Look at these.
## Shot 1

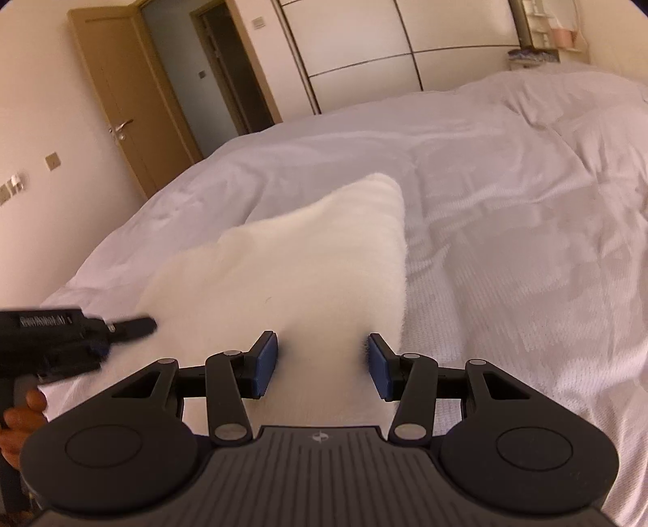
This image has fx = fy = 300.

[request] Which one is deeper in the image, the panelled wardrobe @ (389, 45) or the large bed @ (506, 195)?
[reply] The panelled wardrobe.
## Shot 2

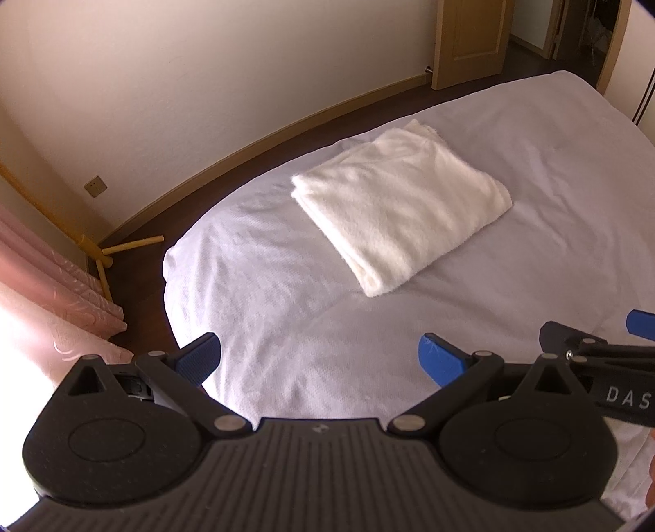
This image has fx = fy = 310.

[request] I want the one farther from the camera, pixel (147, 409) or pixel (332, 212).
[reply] Pixel (332, 212).
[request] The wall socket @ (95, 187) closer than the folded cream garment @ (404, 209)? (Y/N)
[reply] N.
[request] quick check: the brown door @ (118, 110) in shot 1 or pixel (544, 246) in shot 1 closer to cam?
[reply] Pixel (544, 246) in shot 1.
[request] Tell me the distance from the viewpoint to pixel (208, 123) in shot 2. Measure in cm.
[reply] 117.7 cm.
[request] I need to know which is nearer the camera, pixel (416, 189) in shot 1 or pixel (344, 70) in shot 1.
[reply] Pixel (416, 189) in shot 1.
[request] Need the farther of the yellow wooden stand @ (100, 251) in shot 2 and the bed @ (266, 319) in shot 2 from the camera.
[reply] The yellow wooden stand.
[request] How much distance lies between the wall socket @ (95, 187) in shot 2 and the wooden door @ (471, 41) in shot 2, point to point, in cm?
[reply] 221.9 cm.
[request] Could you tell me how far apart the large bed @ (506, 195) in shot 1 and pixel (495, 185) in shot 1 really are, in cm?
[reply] 3.3 cm.
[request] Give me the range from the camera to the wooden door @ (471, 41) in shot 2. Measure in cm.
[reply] 135.4 cm.
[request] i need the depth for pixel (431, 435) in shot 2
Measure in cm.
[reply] 5.8 cm.
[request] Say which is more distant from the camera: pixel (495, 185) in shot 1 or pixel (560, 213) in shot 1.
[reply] Pixel (495, 185) in shot 1.
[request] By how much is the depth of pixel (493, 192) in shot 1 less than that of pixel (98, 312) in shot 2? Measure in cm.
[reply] 52.9 cm.
